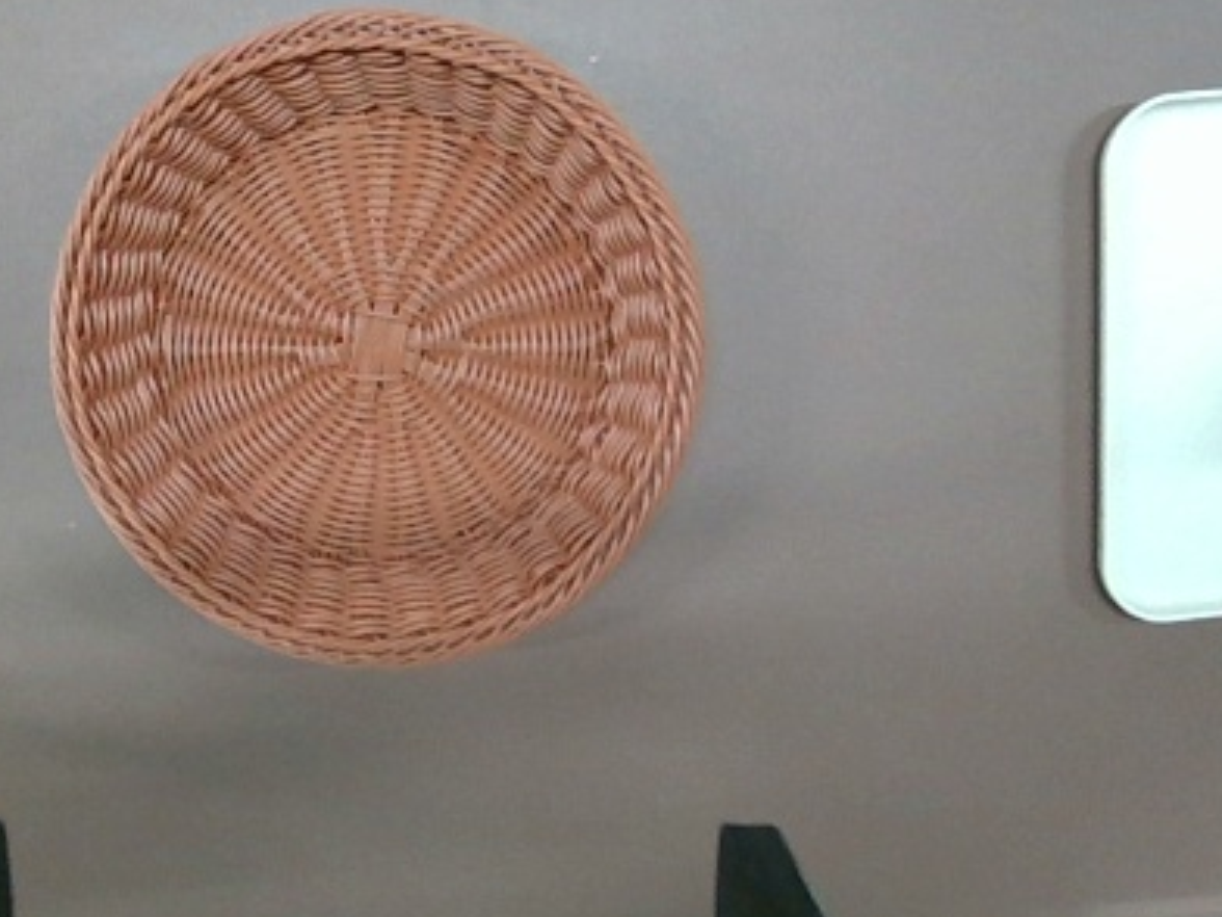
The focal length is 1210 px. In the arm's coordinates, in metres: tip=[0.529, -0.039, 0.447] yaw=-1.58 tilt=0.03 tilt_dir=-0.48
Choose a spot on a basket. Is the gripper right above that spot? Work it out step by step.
Basket: pixel (381, 332)
Spot straight below the gripper: (421, 439)
Gap right in the picture ≈ -0.018 m
Gap up in the picture ≈ 0.053 m
Picture right, in the arm's axes = (cos(yaw), sin(yaw)) = (cos(-1.58), sin(-1.58)) = (-0.009, -1.000)
Picture up, in the arm's axes = (-sin(yaw), cos(yaw)) = (1.000, -0.009)
Move = gap right × picture right + gap up × picture up = -0.018 × (-0.009, -1.000) + 0.053 × (1.000, -0.009) = (0.053, 0.018) m
Goal = tip + move = (0.529, -0.039) + (0.053, 0.018) = (0.582, -0.021) m
Distance to move = √(0.053² + 0.018²) = 0.056 m
Lined up (within 0.02 m)? 0.056 ≥ 0.02, so no
